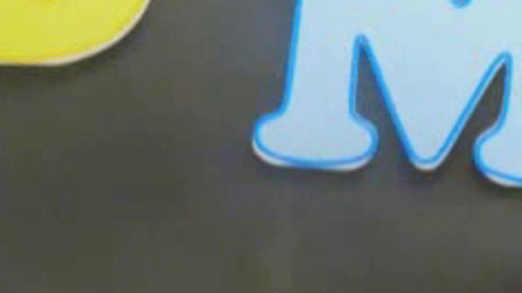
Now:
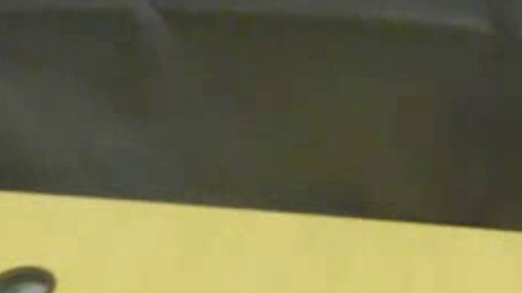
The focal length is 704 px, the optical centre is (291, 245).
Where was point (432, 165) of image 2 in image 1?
out of view
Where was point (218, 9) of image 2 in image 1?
out of view
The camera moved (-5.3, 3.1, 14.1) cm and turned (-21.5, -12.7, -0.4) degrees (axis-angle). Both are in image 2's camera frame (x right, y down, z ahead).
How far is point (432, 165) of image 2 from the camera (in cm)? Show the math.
Match in image 1: out of view, so can't triangulate
Depth by eye ≈ 67.7 cm
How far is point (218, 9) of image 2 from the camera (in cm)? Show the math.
Match in image 1: out of view, so can't triangulate
Depth by eye ≈ 62.9 cm
